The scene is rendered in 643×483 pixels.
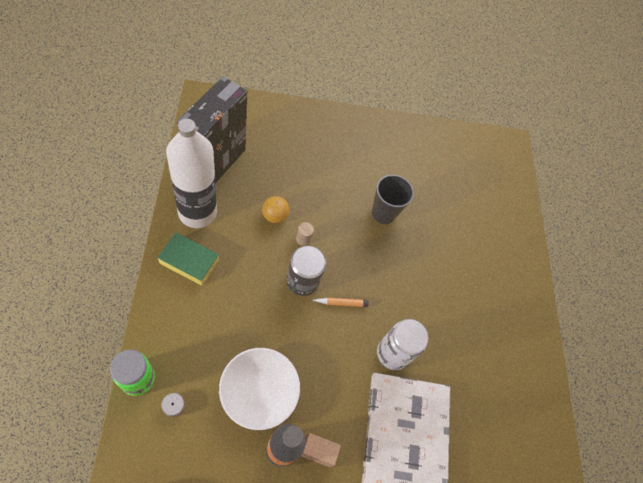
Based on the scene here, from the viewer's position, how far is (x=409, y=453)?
1.022 metres

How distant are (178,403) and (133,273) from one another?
0.908m

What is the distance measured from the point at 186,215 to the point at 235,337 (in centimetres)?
28.7

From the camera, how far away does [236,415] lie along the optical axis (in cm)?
100.3

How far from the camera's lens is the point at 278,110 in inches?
54.31

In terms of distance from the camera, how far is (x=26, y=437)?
5.020 ft

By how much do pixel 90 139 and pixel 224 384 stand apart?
1387 millimetres

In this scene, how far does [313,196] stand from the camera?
1277 mm

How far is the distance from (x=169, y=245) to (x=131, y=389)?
31.4 centimetres

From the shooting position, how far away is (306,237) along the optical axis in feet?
3.848

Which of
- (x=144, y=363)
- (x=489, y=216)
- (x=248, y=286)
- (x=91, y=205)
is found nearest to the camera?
(x=144, y=363)

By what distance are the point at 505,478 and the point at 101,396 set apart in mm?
1189

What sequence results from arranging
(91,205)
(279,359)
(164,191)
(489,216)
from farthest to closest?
(91,205) > (489,216) > (164,191) > (279,359)

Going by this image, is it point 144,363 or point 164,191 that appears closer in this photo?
point 144,363

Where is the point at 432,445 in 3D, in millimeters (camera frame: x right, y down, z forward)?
(219, 404, 1035)

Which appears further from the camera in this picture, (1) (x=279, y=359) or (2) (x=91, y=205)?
(2) (x=91, y=205)

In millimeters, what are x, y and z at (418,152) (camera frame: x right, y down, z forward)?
(257, -236, 1386)

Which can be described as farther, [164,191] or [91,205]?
[91,205]

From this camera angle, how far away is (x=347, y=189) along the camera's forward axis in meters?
1.300

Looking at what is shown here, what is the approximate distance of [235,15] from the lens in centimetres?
242.2

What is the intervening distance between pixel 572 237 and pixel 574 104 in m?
0.746

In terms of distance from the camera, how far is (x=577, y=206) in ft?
7.277

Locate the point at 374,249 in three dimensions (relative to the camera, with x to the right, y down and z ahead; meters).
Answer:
(0.125, 0.018, 1.236)
